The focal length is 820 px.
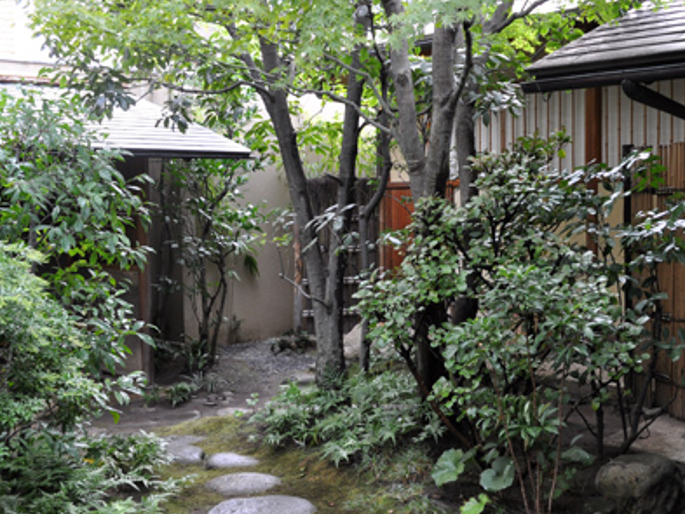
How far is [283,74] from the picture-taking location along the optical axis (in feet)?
28.8

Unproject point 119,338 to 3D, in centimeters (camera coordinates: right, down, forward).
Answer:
(-196, 72, 729)

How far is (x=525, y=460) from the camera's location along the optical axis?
622cm

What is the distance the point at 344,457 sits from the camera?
24.5 feet

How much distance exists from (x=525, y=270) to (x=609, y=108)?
3975mm

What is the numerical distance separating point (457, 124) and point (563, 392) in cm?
313

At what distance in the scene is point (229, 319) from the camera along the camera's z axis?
45.6 feet

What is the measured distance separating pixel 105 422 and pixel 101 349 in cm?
327

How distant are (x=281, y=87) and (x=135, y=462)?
155 inches

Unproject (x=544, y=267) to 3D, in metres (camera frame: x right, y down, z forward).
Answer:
(1.55, 0.08, 6.28)

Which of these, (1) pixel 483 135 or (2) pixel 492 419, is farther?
(1) pixel 483 135

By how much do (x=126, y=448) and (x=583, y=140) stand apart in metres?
5.91

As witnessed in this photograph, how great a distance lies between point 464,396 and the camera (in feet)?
20.3

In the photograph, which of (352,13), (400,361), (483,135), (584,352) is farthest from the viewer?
(483,135)

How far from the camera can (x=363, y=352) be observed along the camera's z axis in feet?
30.0

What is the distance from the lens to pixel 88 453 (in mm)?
7299

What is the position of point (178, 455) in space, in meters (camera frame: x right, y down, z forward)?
(-1.65, 2.01, 8.31)

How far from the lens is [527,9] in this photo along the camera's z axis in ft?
24.5

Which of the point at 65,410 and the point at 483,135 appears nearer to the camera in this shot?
the point at 65,410

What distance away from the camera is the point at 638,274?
27.0ft

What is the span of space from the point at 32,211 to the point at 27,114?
0.88 m

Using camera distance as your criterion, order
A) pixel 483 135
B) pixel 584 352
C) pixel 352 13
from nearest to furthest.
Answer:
1. pixel 584 352
2. pixel 352 13
3. pixel 483 135
